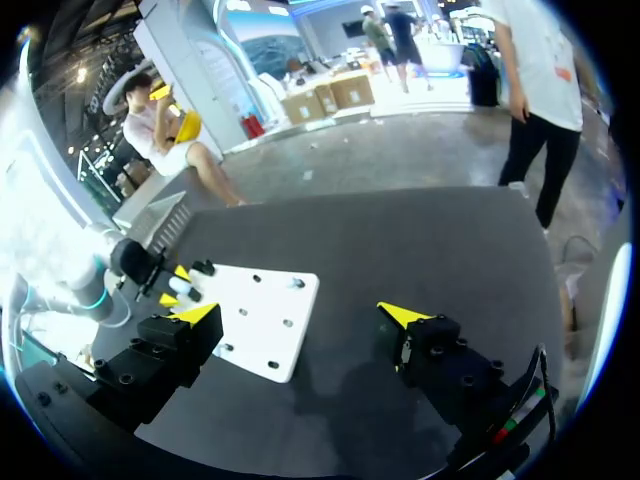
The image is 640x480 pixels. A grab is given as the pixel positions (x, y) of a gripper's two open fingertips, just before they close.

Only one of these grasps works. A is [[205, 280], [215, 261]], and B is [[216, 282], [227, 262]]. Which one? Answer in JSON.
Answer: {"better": "A", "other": "misses"}

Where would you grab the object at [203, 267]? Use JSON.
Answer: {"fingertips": [[204, 283], [213, 259]]}

